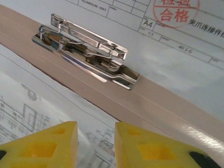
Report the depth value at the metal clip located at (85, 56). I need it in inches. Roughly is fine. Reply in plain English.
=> The metal clip located at (85, 56) lies at roughly 6 inches from the camera.
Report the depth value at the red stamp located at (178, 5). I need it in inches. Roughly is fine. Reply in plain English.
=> The red stamp located at (178, 5) lies at roughly 4 inches from the camera.
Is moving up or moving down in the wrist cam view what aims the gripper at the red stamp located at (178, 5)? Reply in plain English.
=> To point straight at the red stamp located at (178, 5), the robot's hand shifts in its camera picture up.
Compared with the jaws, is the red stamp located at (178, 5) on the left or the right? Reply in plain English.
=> Relative to the gripper, the red stamp located at (178, 5) is on the right.
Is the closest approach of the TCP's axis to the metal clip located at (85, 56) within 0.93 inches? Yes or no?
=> yes
